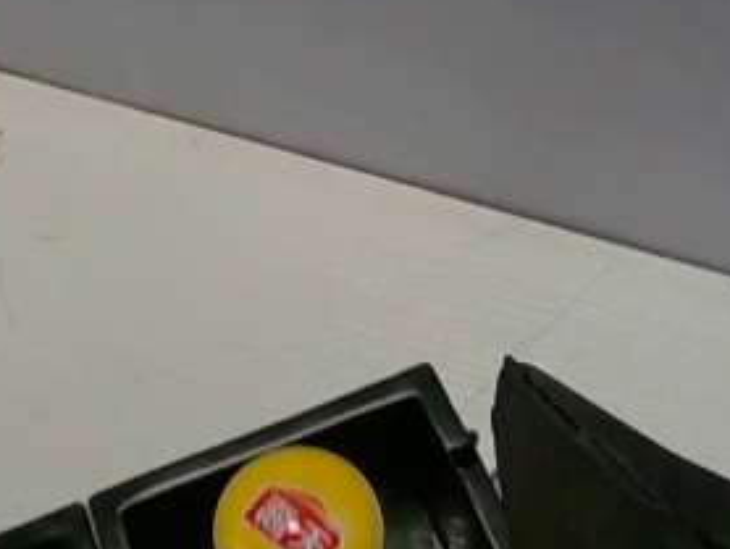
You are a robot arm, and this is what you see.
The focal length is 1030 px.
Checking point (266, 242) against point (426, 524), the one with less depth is point (426, 524).
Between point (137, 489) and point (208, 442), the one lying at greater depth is point (208, 442).
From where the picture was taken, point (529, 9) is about 0.365 metres away.
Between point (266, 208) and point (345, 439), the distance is 0.164 metres.
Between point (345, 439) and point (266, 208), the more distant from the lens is point (266, 208).
